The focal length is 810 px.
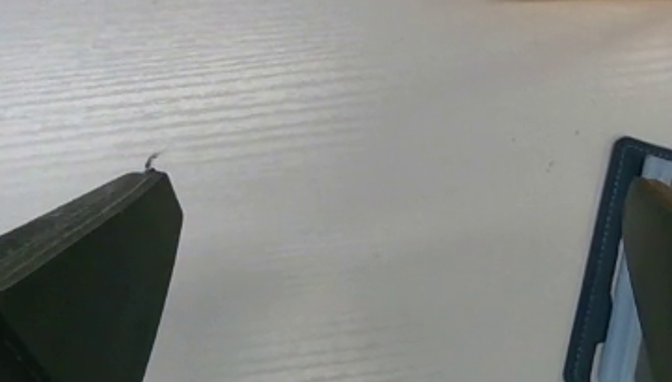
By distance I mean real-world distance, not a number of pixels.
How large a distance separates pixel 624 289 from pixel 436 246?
78mm

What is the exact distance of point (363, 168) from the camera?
0.311 m

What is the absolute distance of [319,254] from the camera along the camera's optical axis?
1.015 ft

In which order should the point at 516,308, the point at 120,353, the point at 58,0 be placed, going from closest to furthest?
the point at 120,353, the point at 58,0, the point at 516,308

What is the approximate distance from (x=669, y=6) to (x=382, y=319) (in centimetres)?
17.9

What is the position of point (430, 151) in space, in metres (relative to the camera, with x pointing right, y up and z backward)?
(0.038, 0.016, -0.315)

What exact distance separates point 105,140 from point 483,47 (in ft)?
0.484

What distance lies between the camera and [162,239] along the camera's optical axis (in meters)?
0.147

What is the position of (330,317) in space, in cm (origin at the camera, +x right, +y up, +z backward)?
(-0.1, -4.6, -31.0)

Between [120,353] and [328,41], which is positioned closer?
[120,353]

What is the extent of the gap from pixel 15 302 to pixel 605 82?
277mm

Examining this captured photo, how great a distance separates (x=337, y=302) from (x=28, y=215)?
0.113 m

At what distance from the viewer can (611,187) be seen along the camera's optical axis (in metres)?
0.325

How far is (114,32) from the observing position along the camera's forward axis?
0.298 metres

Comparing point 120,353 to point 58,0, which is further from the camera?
point 58,0

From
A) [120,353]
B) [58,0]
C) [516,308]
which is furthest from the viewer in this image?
[516,308]

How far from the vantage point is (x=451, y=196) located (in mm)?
316

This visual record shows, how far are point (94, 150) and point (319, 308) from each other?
10.0 centimetres

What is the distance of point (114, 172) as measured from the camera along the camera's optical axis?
0.299 meters

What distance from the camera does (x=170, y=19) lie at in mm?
301

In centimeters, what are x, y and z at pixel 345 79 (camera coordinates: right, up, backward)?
(0.4, 4.3, -31.0)

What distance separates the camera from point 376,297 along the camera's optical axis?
0.312m

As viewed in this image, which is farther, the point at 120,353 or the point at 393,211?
the point at 393,211
